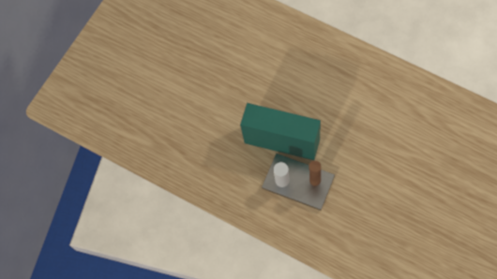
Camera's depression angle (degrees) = 69
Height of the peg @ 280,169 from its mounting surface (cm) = 4.0
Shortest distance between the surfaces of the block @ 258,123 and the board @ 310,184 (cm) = 0.4
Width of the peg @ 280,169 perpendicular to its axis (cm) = 1.6
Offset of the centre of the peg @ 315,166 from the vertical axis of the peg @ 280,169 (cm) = 3.7
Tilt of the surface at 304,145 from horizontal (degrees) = 90
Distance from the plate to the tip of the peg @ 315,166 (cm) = 5.1
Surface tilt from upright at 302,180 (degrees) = 90
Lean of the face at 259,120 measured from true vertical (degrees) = 90
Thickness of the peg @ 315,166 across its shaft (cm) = 1.3
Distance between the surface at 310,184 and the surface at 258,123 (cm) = 9.3
